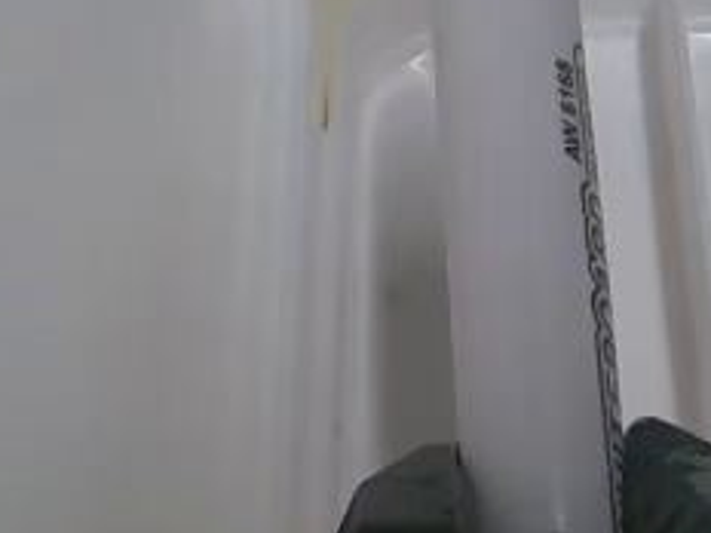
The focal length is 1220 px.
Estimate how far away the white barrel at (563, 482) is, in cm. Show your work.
Physical span: about 1.1 cm
Opposite edges: (472, 489), (621, 479)
Apparent span = sqrt((621 - 472)^2 + (489 - 479)^2) = 149 px
Depth = focal length * physical span / apparent span = 1220 * 1.1 / 149 = 9.0 cm
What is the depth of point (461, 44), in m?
0.108
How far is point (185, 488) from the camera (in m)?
0.134
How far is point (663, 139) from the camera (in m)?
0.173
